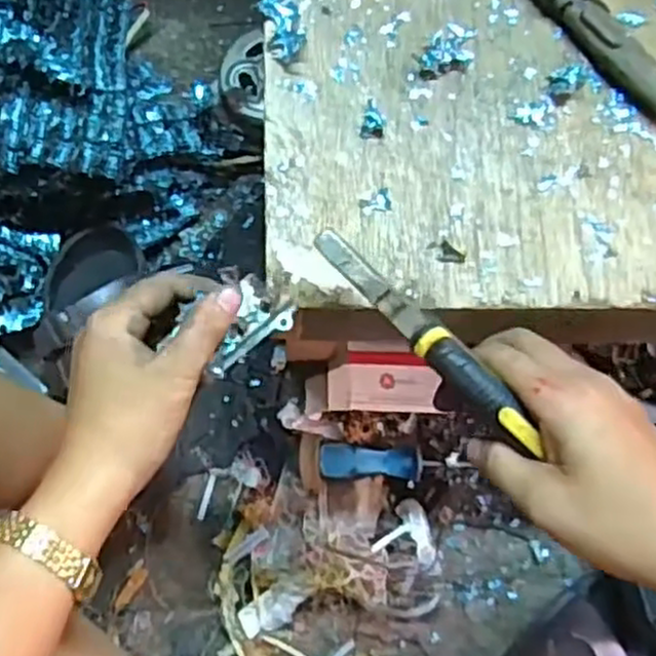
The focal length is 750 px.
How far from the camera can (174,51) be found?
804mm

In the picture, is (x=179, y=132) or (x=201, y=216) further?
(x=201, y=216)

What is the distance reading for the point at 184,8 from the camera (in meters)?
0.813

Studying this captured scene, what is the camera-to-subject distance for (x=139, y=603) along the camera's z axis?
0.686 m

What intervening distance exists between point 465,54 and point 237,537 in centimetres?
46.1

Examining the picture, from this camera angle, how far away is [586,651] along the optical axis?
68.9 centimetres

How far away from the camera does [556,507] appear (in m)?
0.342

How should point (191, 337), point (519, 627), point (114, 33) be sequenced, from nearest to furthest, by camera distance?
point (191, 337), point (114, 33), point (519, 627)

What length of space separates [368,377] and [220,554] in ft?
0.686

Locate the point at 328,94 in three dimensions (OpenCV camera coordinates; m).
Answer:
(0.000, -0.142, 0.448)

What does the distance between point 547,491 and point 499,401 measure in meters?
0.043

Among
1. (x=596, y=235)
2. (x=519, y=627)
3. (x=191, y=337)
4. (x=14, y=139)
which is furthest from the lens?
(x=519, y=627)

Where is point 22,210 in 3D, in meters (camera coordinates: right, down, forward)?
(-0.281, -0.107, 0.655)

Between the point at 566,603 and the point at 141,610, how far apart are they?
368 mm

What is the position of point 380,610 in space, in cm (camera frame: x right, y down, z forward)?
(4.2, 24.6, 71.2)

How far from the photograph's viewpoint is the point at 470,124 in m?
0.455

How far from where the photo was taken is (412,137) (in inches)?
17.72

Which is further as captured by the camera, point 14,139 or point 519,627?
point 519,627

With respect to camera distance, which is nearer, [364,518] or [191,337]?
[191,337]

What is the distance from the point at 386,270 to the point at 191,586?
408 mm

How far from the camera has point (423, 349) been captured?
1.207ft

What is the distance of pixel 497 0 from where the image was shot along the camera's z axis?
0.472 meters

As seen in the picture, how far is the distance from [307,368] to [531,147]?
348 mm
